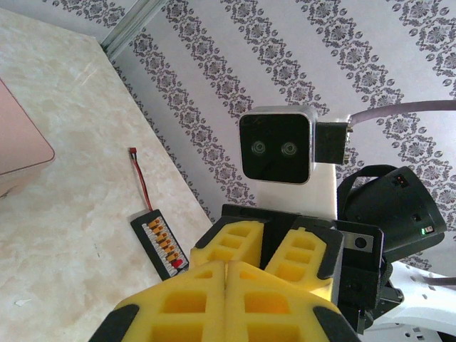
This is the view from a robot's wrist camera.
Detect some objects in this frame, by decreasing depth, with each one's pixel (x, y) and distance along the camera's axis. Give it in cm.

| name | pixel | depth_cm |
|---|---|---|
| black parallel charging board | [151, 229] | 50.3 |
| pink box | [24, 152] | 30.9 |

